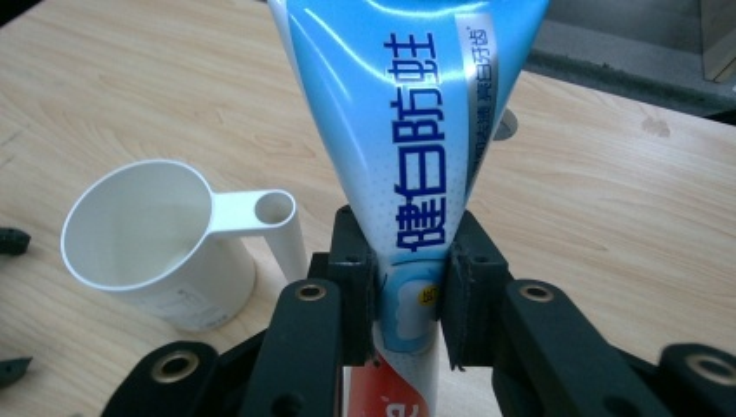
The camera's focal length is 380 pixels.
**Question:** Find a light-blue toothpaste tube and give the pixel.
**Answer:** (408, 131)

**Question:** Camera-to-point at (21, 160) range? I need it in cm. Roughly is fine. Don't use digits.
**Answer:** thirty-three centimetres

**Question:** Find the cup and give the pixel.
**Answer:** (151, 247)

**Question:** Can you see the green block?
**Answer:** no

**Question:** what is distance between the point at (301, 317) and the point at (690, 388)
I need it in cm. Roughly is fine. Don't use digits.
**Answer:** six centimetres

